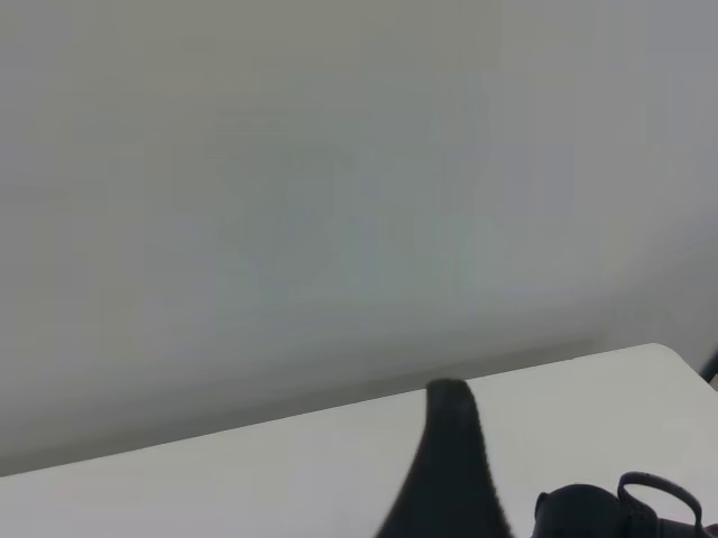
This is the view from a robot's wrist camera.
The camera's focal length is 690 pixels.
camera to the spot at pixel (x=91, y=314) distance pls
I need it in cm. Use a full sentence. Measured from the camera, the spot at pixel (x=91, y=314) is 61.3 centimeters away.
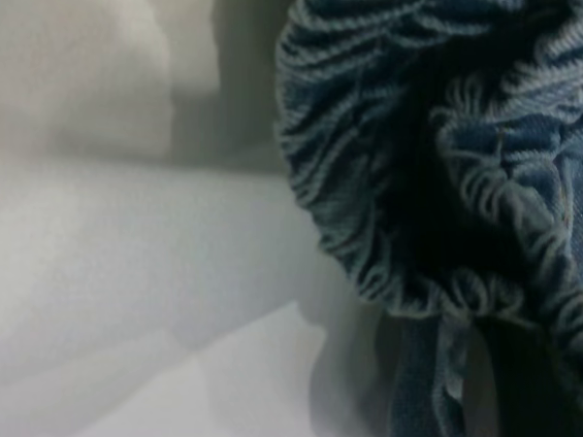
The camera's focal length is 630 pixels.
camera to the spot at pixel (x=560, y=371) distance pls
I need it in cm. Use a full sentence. Measured from the camera, the spot at pixel (x=560, y=371) is 10.4 centimeters away.
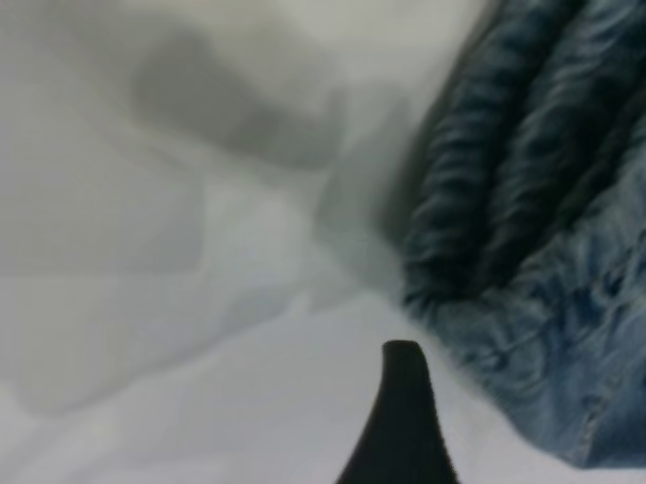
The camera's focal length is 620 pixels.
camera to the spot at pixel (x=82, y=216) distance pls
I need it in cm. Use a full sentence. Measured from the camera, the spot at pixel (x=82, y=216) is 11.4 centimeters away.
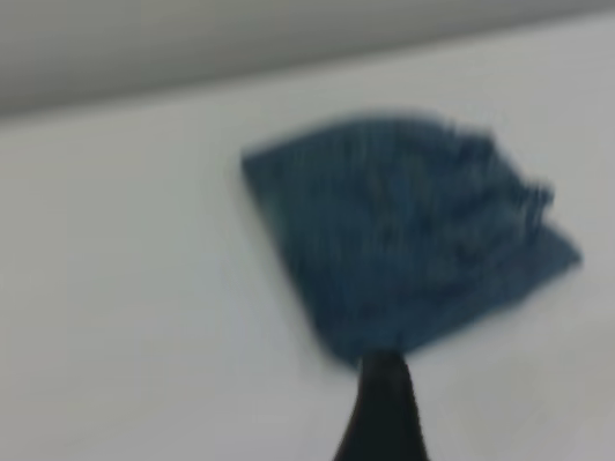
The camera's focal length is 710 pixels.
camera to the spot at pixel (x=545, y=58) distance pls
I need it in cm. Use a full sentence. Measured from the camera, the spot at pixel (x=545, y=58) is 84.0 centimeters away.
